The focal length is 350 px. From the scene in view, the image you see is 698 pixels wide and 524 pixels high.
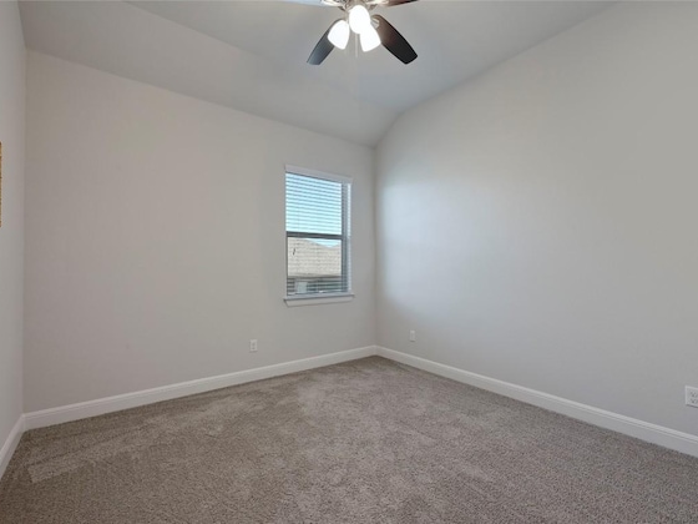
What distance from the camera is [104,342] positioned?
275 cm

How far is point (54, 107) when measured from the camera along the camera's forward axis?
8.49 ft

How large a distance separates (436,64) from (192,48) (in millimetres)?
2049

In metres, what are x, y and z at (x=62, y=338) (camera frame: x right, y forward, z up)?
(-2.08, 2.60, -0.56)

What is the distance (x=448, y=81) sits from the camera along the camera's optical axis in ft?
11.0

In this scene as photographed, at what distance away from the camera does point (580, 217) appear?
100 inches

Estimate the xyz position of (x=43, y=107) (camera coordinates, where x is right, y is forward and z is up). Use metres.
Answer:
(-2.19, 2.55, 1.10)

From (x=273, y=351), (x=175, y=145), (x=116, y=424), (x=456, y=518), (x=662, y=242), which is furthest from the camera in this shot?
(x=273, y=351)

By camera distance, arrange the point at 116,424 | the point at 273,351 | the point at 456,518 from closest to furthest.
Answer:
1. the point at 456,518
2. the point at 116,424
3. the point at 273,351

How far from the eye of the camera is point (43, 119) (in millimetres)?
2553

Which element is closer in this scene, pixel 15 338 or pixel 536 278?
pixel 15 338

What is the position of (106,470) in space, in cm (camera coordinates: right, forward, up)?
(-135, 198, -117)

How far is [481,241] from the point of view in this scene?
127 inches

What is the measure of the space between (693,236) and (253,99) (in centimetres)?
355

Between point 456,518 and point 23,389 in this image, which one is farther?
point 23,389

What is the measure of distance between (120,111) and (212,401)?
2468mm

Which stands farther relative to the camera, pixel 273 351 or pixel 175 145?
pixel 273 351

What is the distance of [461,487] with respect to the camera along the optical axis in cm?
177

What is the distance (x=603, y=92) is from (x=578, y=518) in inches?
103

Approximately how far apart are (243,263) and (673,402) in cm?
344

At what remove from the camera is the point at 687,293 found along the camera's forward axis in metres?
2.06

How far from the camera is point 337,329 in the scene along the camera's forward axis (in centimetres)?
412

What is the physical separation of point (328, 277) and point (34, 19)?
3.13 m
